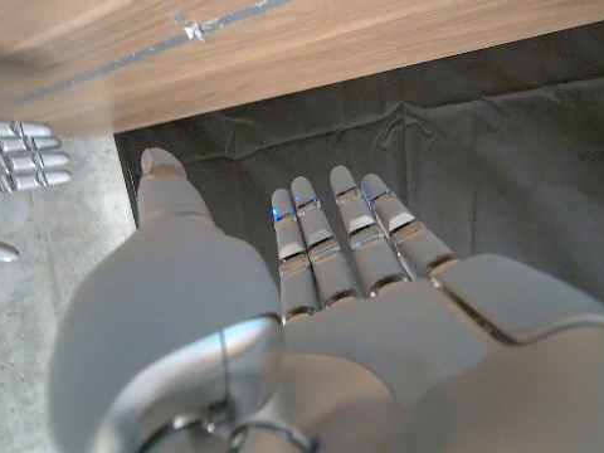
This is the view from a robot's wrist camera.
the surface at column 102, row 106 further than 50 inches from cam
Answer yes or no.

no

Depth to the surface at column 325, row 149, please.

Depth: 22.5 inches.

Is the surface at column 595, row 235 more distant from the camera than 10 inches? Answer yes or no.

yes

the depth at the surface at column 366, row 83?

It's 20.4 inches away.

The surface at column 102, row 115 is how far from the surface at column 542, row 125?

Estimated: 32.5 inches.

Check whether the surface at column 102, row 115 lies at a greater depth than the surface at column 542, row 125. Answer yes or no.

yes

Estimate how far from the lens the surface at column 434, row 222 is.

I'd estimate 19.9 inches.

